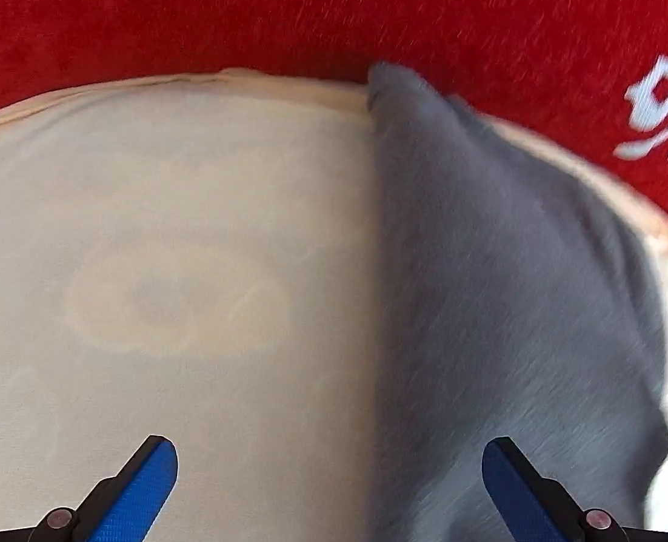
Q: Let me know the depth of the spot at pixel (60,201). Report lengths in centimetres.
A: 18.5cm
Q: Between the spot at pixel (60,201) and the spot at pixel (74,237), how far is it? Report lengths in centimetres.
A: 3.1cm
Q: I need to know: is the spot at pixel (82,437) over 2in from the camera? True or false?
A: True
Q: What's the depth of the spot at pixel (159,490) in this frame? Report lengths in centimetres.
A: 8.3cm
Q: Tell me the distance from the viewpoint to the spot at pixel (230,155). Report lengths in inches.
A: 8.5in
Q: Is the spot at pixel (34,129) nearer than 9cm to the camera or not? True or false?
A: False
